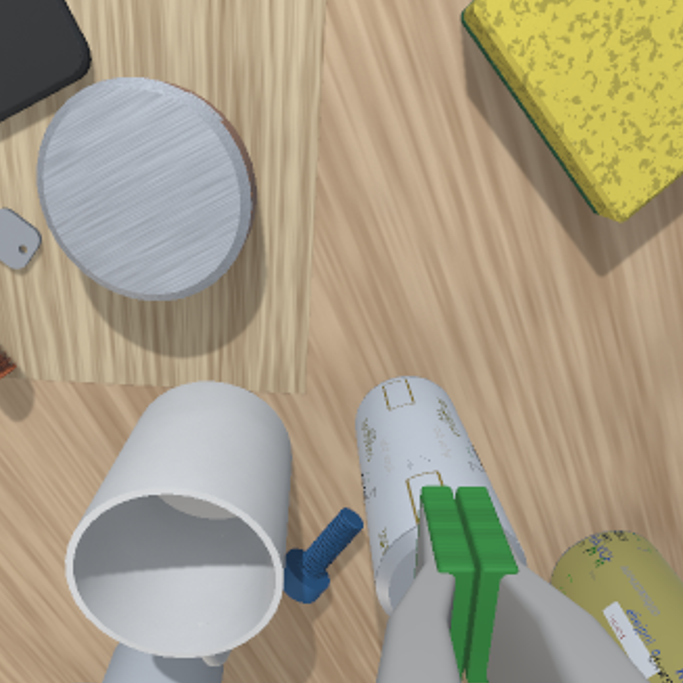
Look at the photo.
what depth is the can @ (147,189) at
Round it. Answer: 26 cm
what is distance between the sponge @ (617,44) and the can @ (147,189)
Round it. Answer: 19 cm
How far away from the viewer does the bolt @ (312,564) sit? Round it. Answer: 34 cm
